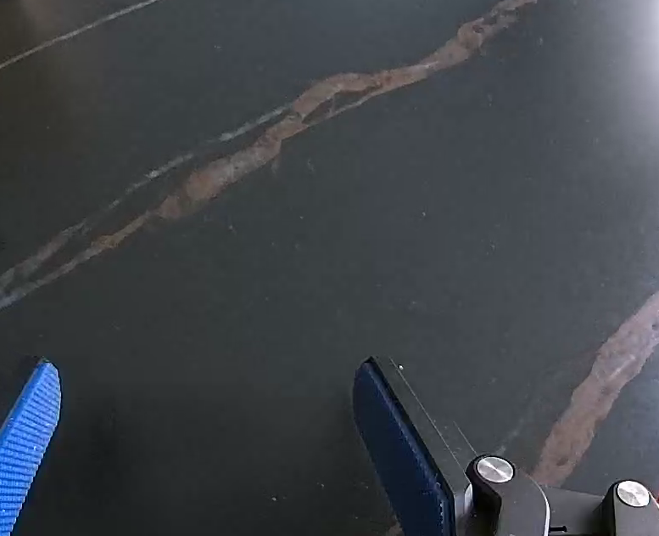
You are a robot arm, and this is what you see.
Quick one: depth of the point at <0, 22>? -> approximately 19.3 cm
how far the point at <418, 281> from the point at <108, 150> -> approximately 11.2 cm
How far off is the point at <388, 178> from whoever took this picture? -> approximately 16.9 cm
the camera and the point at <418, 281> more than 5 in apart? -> yes
